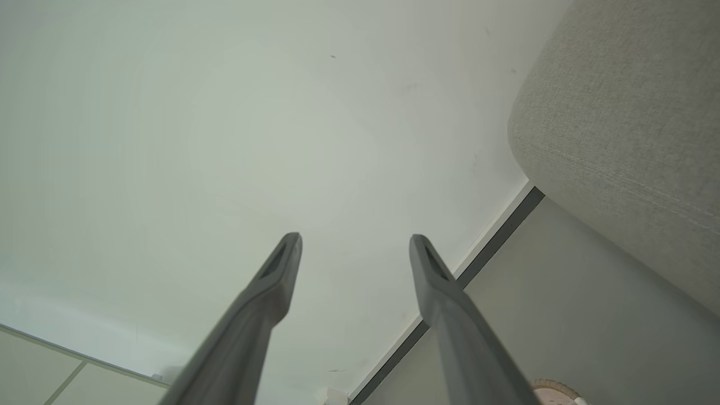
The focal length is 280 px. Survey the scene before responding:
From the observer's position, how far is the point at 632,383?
384mm

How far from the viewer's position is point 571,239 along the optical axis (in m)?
0.57

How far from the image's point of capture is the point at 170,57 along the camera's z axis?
0.54 metres

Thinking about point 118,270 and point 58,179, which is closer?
point 58,179

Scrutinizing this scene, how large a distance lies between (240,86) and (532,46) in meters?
0.60

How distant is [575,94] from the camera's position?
0.26 metres

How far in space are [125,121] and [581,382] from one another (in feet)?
3.42

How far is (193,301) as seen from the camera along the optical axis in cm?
83.9

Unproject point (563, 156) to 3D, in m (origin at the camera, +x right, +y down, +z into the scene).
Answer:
(0.209, -0.070, 0.274)

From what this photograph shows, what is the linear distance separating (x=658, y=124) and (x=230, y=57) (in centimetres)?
64.8

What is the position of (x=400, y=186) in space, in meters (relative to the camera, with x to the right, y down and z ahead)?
(0.100, -0.093, 0.670)

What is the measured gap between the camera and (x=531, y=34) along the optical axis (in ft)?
1.71

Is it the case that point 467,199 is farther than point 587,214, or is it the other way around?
point 467,199

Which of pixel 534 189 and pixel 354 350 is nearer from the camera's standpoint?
pixel 534 189

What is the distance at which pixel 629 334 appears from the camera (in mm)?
414

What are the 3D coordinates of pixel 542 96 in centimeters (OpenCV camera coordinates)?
(21.1, -14.8, 30.9)

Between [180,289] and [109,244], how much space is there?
0.738 ft

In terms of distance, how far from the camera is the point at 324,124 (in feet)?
1.97

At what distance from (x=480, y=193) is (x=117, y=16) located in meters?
0.86

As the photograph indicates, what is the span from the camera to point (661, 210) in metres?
0.18

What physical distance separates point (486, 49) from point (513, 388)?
25.71 inches

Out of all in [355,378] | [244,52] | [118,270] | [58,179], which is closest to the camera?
[244,52]

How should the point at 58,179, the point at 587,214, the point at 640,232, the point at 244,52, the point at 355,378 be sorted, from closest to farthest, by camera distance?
the point at 640,232 → the point at 587,214 → the point at 244,52 → the point at 58,179 → the point at 355,378
